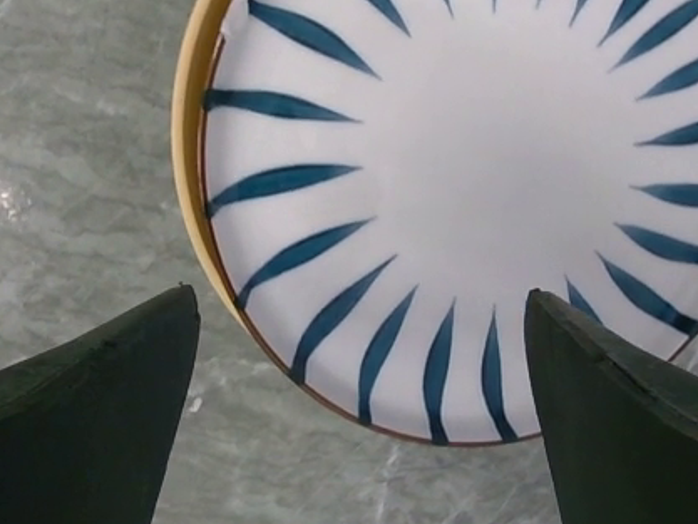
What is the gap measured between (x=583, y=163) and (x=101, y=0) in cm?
18.1

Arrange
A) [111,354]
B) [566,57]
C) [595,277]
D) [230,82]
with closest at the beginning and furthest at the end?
[111,354]
[230,82]
[566,57]
[595,277]

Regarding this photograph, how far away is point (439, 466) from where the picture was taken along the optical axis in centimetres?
30.8

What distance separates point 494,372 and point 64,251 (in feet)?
0.555

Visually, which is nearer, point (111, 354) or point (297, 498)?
point (111, 354)

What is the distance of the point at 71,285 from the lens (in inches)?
10.32

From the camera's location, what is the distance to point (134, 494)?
117 mm

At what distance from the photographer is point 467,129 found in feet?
0.710

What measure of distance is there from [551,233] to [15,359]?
21.3cm

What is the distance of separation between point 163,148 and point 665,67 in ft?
0.606

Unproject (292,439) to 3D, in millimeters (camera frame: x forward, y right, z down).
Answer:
(294, -25, 77)

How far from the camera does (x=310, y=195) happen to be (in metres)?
0.210

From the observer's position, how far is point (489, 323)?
236mm

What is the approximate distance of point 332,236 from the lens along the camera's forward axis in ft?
0.706

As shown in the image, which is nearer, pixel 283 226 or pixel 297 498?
pixel 283 226

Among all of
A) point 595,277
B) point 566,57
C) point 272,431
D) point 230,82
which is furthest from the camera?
point 272,431

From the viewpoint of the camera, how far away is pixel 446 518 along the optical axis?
0.317m

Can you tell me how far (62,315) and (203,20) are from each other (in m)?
0.142

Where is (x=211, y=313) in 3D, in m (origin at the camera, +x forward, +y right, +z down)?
(0.272, -0.056, 0.021)

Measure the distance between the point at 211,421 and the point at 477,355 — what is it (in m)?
0.120

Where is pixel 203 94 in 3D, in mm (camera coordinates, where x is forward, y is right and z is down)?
(186, -41, -47)

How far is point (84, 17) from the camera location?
23.3cm
